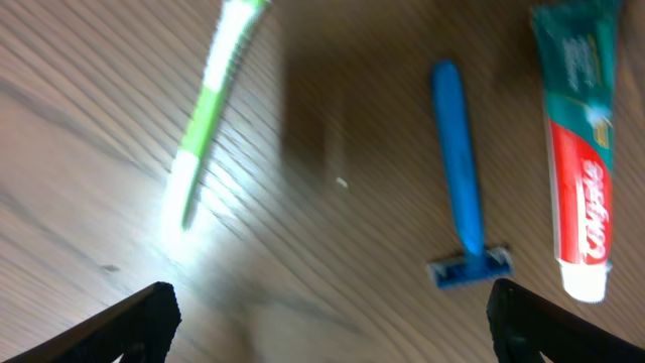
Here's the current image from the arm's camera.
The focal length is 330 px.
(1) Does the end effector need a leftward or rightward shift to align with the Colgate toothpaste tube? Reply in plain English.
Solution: Right.
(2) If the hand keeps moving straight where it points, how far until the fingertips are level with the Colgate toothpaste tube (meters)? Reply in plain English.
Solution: Around 0.081 m forward.
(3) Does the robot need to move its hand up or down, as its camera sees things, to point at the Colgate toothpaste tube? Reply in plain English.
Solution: Up, toward the Colgate toothpaste tube.
